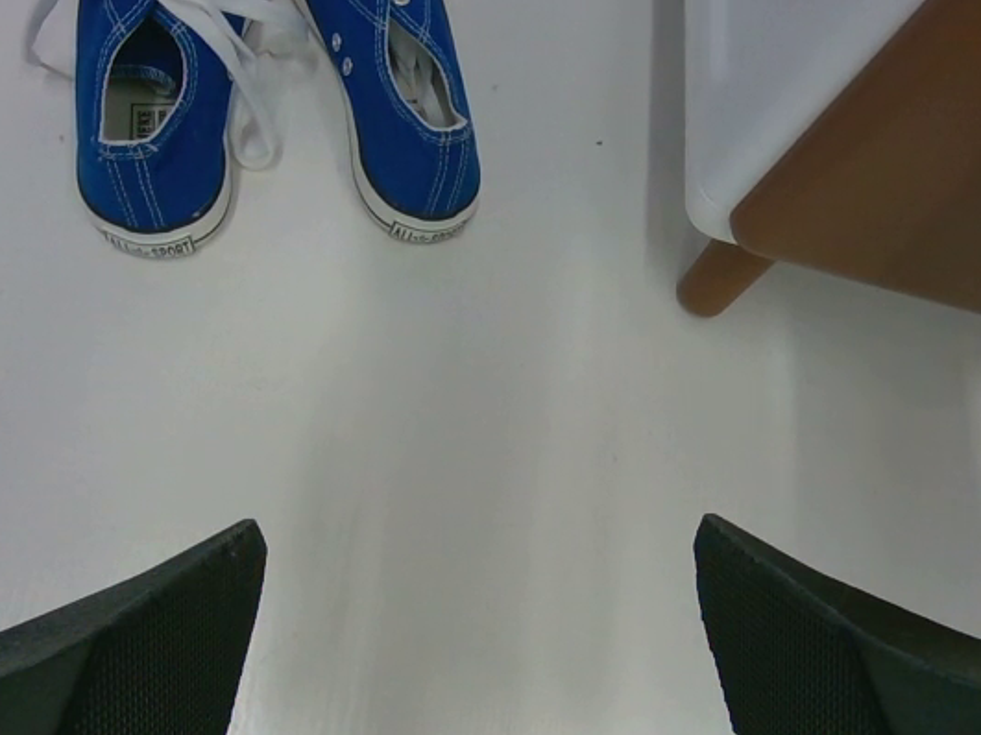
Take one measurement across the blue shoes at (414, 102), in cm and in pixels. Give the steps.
Real size ≈ 6.1 cm
Edges: (350, 124), (464, 87)
Size in the image = √((464 − 350)² + (124 − 87)²) = 120 px
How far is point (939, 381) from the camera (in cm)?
45.7
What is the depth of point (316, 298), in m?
0.369
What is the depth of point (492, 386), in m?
0.379
